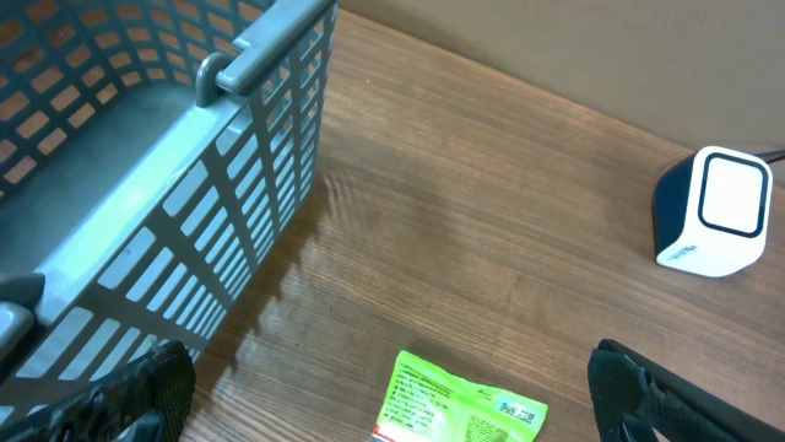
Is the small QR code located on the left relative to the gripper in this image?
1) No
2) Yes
1

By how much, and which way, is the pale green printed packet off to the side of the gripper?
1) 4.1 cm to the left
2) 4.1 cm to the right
2

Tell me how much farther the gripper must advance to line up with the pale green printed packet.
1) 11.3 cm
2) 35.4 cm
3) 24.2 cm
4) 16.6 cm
4

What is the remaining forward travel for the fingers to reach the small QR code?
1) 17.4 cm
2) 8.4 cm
1

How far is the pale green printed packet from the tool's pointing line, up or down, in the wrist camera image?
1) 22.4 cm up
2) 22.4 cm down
2

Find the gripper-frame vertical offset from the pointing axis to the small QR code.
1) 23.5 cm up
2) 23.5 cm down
2

